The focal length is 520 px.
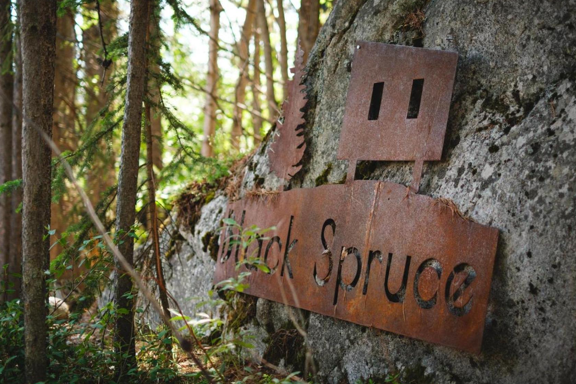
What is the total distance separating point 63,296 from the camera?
745 centimetres

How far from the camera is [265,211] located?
495cm

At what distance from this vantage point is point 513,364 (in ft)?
10.5

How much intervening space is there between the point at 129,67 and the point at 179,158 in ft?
4.89

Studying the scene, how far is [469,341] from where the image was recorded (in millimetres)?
3262

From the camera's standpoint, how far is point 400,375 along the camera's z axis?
369 cm

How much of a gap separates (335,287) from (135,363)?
165 centimetres

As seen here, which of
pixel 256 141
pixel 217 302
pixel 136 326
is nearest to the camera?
pixel 217 302

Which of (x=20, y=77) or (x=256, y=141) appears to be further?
(x=256, y=141)

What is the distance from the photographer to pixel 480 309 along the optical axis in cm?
324

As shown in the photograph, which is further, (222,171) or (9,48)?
(9,48)

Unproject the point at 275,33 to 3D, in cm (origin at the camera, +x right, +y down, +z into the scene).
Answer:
(-41, -522, 1695)

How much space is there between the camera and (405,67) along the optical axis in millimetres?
4034

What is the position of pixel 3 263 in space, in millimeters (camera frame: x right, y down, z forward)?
(-4713, 1176, 8419)

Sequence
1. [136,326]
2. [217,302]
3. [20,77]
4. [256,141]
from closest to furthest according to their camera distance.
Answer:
1. [217,302]
2. [136,326]
3. [20,77]
4. [256,141]

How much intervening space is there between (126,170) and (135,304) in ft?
4.18

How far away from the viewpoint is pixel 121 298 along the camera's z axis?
439 cm

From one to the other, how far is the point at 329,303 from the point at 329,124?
1.68 metres

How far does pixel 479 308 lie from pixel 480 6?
2260mm

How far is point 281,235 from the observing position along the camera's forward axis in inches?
184

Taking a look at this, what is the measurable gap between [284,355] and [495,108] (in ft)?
8.78

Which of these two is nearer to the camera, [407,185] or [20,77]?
[407,185]

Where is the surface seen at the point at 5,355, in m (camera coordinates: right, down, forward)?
(-1.94, 1.12, 3.50)
